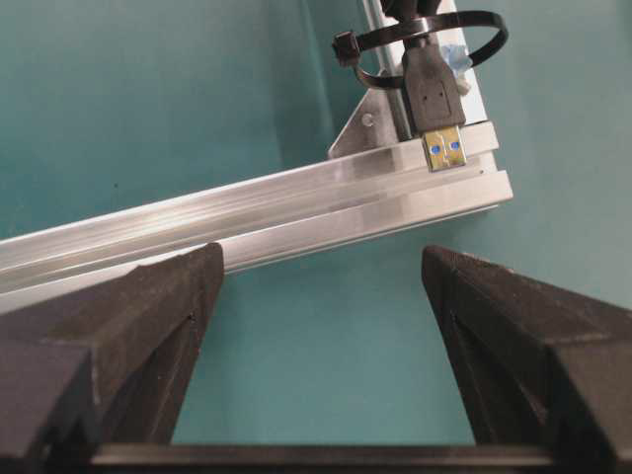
[INFO] 3D distance between pixel (361, 42) and pixel (282, 418): 0.145 m.
[INFO] 3D distance between pixel (320, 126) and pixel (575, 363): 0.181 m.
[INFO] 3D distance between pixel (604, 41) and pixel (399, 375): 0.161 m.
[INFO] camera range to pixel (361, 42): 0.169 m.
[INFO] lens-to-pixel (399, 375) distance: 0.244 m.
[INFO] distance camera to pixel (282, 418): 0.242 m.
[INFO] nearer to lens (pixel (575, 363) / pixel (604, 41)): Pixel (575, 363).
